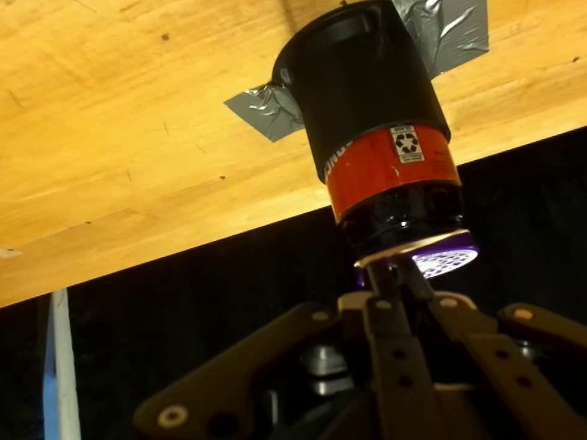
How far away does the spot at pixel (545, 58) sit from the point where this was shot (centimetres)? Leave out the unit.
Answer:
32.9
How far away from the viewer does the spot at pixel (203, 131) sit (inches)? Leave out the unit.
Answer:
12.6
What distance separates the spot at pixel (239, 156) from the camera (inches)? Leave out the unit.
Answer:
14.5
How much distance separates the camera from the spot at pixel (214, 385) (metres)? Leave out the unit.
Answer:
0.093
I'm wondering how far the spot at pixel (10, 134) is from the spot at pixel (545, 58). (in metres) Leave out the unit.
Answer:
0.370
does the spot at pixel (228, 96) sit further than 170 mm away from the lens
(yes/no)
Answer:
Yes
